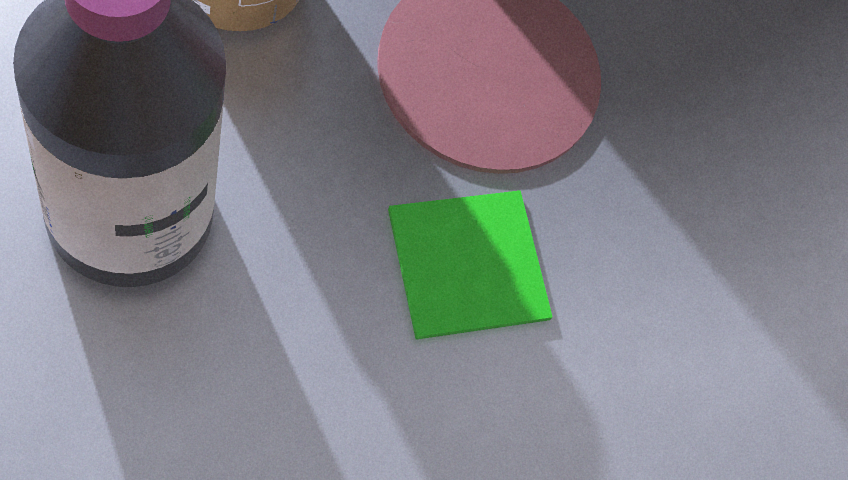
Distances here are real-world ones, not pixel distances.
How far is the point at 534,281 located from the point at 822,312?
0.419ft

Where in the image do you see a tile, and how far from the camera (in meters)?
[468,264], 0.528 meters

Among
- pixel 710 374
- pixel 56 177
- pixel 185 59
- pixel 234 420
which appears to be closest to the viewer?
pixel 185 59

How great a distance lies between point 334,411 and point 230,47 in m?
0.163

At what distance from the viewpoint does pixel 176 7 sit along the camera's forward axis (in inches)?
15.41

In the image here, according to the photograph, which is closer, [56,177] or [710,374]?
[56,177]

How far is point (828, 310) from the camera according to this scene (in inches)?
21.84

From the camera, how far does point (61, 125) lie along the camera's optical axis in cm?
39.3

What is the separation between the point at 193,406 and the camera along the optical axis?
488 millimetres

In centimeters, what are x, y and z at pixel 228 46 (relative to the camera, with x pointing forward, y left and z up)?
(55.0, 8.3, 8.2)

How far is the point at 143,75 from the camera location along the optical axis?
0.383m

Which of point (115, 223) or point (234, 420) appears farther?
point (234, 420)

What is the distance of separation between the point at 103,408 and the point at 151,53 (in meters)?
0.159

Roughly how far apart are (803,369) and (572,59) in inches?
6.54

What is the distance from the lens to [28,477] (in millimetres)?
467

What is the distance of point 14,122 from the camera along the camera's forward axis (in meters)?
0.519

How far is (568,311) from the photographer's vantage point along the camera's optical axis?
0.532 m

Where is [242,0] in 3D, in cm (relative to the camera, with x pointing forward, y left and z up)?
(52.6, 7.3, 9.7)
